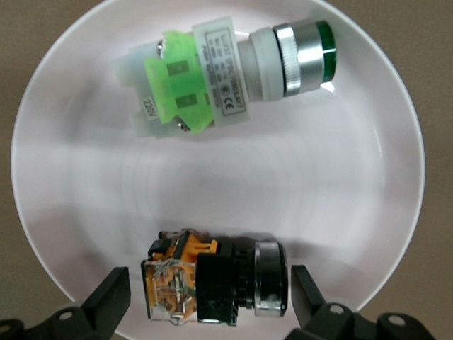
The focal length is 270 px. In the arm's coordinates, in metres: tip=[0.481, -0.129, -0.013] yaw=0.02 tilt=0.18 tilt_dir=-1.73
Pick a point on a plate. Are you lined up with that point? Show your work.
Plate: pixel (321, 173)
Spot straight below the gripper: (210, 270)
Gap right in the image ~ 0.058 m
Gap up in the image ~ 0.063 m
Image right, in the arm's axes = (cos(yaw), sin(yaw)) = (cos(0.02), sin(0.02)) = (1.000, 0.020)
Image up, in the arm's axes = (-sin(yaw), cos(yaw)) = (-0.020, 1.000)
Move = gap right * image right + gap up * image up = 0.058 * (1.000, 0.020) + 0.063 * (-0.020, 1.000) = (0.057, 0.064) m
Target = tip + move = (0.481, -0.129) + (0.057, 0.064) = (0.538, -0.065) m
Length of the move = sqrt(0.057**2 + 0.064**2) = 0.086 m
Lined up (within 0.02 m)? 0.086 >= 0.02, so no
